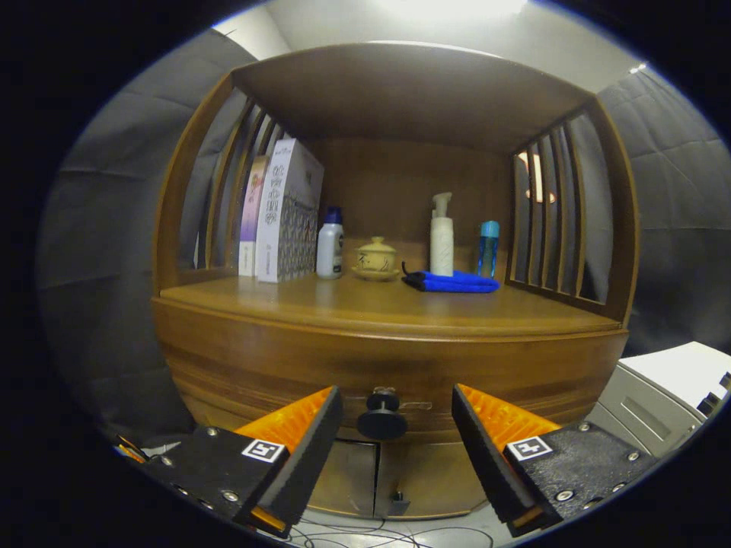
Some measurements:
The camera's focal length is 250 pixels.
**Estimate depth: the closed drawer at [266, 365]. Reply in plain English.**
Looking through the camera, the closed drawer at [266, 365] is about 194 mm away.

**Estimate depth: the pump bottle at [442, 236]. Reply in plain English.**
Looking through the camera, the pump bottle at [442, 236] is about 433 mm away.

**Estimate depth: the blue cap at [335, 216]. Reply in plain English.**
Looking through the camera, the blue cap at [335, 216] is about 405 mm away.

